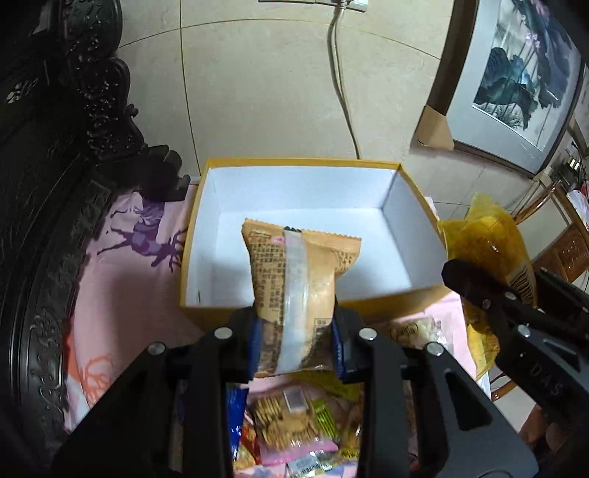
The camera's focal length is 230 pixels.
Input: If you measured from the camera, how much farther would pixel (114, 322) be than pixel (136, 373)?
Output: 7.9in behind.
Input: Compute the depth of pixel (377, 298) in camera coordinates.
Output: Roughly 7.6in from the viewpoint.
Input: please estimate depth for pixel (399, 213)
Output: Pixel (399, 213) sits about 14.6in away.
